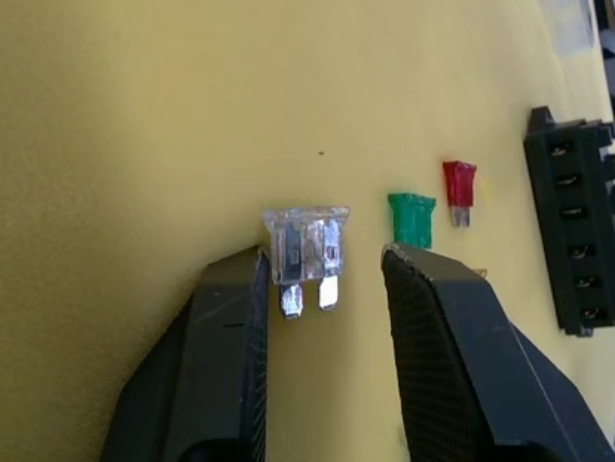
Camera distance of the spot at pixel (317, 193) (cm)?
I'd say 11.2 centimetres.
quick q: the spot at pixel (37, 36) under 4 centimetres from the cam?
no
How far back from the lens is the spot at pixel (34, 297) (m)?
About 0.064 metres.
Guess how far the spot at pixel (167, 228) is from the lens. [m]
0.080 metres.
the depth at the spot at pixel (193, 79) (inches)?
That's 3.5 inches.
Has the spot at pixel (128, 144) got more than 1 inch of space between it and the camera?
yes
